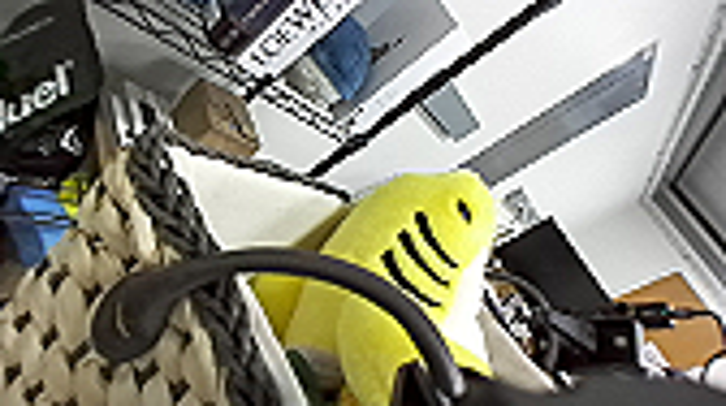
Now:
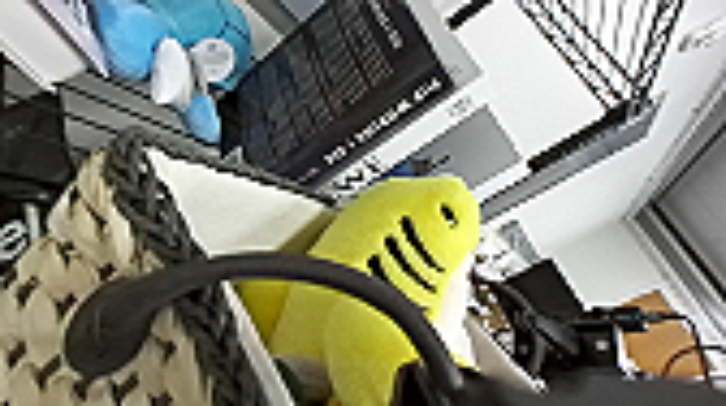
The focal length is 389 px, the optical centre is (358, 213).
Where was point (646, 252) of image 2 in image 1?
[665, 234]
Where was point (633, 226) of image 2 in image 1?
[649, 207]
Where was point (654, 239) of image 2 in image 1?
[675, 222]
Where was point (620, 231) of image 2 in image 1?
[637, 213]
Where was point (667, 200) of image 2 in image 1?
[685, 179]
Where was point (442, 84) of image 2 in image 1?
out of view
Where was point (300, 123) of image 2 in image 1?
out of view
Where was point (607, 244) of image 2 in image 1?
[624, 226]
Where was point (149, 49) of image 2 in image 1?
out of view
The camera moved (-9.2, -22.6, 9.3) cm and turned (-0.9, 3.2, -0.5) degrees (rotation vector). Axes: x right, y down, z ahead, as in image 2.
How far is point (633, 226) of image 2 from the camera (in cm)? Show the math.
In image 1: (649, 207)
Lens distortion: small
Without the rotation = (649, 207) rotated by (0.9, -3.2, 0.5) degrees = (617, 204)
Parallax in y = 204 − 226 = -22 px
Pixels from centre = 204 − 213 = -9 px
Depth = (focal length × move down − pixels from centre × move ahead) ÷ parallax = (389 × (-22.6) − (-9) × 9.3) ÷ (-22) = (-8791.4 − (-83.7)) ÷ (-22) = -8707.7 ÷ (-22) = 395.8 cm
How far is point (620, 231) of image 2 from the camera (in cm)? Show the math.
In image 1: (637, 213)
Lens distortion: small
Without the rotation = (637, 213) rotated by (0.9, -3.2, 0.5) degrees = (605, 209)
Parallax in y = 209 − 231 = -22 px
Pixels from centre = 209 − 213 = -4 px
Depth = (focal length × move down − pixels from centre × move ahead) ÷ parallax = (389 × (-22.6) − (-4) × 9.3) ÷ (-22) = (-8791.4 − (-37.2)) ÷ (-22) = -8754.2 ÷ (-22) = 397.9 cm
